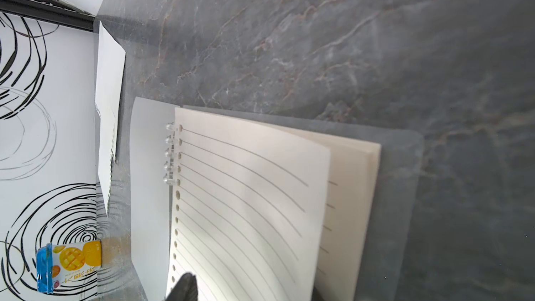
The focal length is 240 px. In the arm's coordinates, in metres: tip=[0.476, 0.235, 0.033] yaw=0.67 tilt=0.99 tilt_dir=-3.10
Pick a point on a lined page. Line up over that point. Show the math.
Lined page: at (249, 189)
Going straight down, the gripper lands at: (271, 273)
Error right in the picture ≈ -0.015 m
Error up in the picture ≈ 0.032 m
Picture right, in the arm's axes = (cos(yaw), sin(yaw)) = (cos(0.67), sin(0.67)) = (0.784, 0.621)
Picture up, in the arm's axes = (-sin(yaw), cos(yaw)) = (-0.621, 0.784)
Move = error right × picture right + error up × picture up = -0.015 × (0.784, 0.621) + 0.032 × (-0.621, 0.784) = (-0.032, 0.016) m
Goal = tip + move = (0.476, 0.235) + (-0.032, 0.016) = (0.444, 0.251) m
Length of the move = √((-0.032)² + 0.016²) = 0.036 m
Lined up already (within 0.02 m)? 0.036 ≥ 0.02, so no
